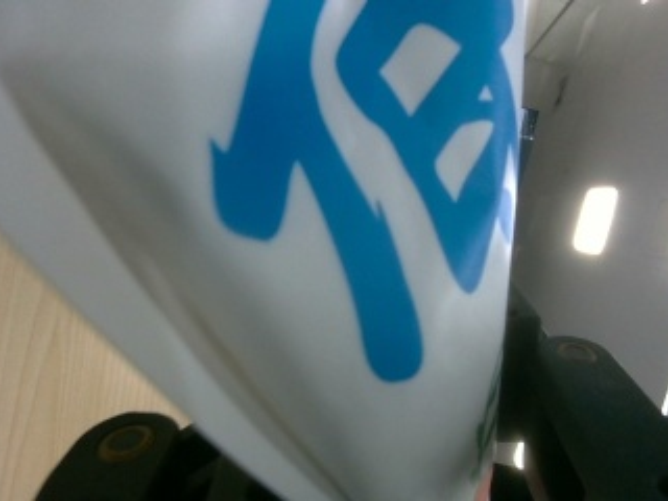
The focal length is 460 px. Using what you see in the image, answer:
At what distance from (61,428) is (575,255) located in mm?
2749

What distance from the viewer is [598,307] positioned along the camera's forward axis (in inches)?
96.25

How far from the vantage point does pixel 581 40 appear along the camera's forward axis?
2522mm

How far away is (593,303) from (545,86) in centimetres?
131.9

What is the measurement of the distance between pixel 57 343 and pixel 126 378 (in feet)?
0.236

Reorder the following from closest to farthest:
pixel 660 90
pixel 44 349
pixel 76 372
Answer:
1. pixel 44 349
2. pixel 76 372
3. pixel 660 90

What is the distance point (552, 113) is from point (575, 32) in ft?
1.557

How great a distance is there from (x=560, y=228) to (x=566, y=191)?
221 mm

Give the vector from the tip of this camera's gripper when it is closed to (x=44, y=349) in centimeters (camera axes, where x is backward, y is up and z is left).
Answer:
(-9.1, -3.6, 14.0)

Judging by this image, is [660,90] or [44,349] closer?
[44,349]

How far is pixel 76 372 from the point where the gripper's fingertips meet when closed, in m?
0.189

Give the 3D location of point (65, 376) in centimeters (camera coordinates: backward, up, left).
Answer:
(-22.0, -5.9, 12.5)

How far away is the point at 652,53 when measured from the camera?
2.293 m

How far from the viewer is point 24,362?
0.192 metres

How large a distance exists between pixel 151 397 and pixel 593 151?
275.6 cm

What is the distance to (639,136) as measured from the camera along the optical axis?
7.611 feet

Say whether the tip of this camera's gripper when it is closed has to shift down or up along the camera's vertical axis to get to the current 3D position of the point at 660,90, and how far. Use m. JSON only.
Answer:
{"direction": "up", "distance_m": 0.851}

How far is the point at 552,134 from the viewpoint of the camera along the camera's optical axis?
2611 millimetres

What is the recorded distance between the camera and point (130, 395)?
0.920 ft

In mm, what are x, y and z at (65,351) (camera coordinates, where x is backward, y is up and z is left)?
(-216, -46, 122)

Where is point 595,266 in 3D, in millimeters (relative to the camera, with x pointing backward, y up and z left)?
(-2445, -88, -1472)

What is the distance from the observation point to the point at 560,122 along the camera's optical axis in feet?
8.483

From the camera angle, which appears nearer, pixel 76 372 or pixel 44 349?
pixel 44 349

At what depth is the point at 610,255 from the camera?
2403mm

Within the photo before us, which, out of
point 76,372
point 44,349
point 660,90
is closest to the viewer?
point 44,349
